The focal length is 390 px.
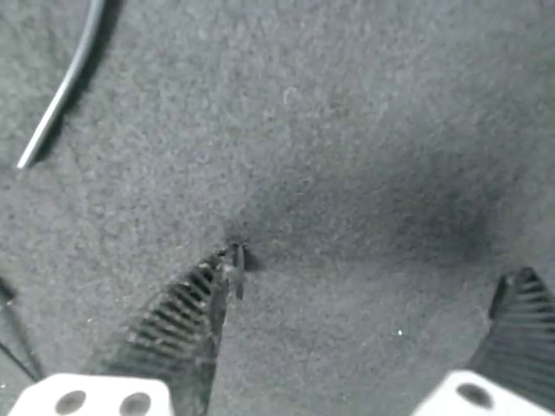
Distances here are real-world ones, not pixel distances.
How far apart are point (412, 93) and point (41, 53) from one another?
88mm

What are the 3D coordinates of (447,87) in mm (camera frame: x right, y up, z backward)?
(42, 27, -94)

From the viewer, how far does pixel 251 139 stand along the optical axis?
0.334 feet

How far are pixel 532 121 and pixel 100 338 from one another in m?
0.146

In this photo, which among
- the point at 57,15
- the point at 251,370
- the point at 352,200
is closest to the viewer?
the point at 57,15

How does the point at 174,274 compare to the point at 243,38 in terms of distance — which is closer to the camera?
the point at 243,38

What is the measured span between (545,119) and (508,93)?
0.012 m

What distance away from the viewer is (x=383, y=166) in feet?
0.342

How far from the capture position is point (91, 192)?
110 millimetres

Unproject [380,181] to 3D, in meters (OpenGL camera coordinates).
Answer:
(0.029, 0.006, -0.106)

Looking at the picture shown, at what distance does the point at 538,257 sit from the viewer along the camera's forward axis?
116 millimetres

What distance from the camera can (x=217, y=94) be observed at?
0.317 ft

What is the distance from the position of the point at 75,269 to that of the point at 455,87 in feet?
0.390

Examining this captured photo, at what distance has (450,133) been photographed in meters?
0.099

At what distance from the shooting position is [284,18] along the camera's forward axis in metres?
0.088

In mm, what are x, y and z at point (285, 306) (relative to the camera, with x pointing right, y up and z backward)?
(4, -34, -128)

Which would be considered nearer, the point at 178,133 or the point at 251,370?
the point at 178,133

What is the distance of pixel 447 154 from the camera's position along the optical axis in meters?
0.102

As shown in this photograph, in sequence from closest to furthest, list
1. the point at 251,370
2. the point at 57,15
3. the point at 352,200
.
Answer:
the point at 57,15 → the point at 352,200 → the point at 251,370

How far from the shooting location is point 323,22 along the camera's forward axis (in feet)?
0.291

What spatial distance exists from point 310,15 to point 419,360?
0.385 ft

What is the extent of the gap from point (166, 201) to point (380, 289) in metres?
0.070

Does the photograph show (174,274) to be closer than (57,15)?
No
